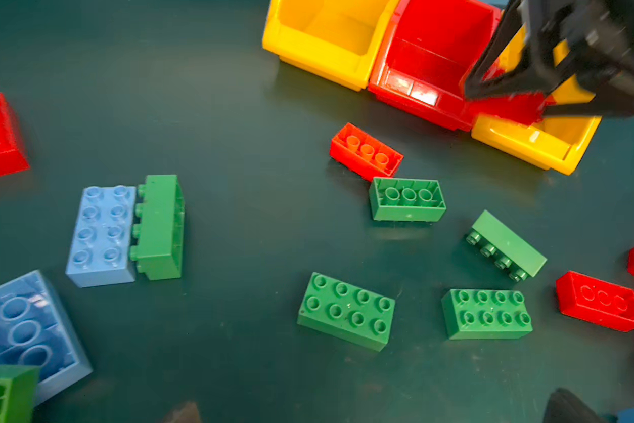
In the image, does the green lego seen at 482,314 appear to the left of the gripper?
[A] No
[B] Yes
A
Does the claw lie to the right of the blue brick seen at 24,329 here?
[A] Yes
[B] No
A
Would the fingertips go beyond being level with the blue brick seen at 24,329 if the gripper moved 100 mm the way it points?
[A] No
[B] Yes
B
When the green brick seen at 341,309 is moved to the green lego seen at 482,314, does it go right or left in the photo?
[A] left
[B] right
B
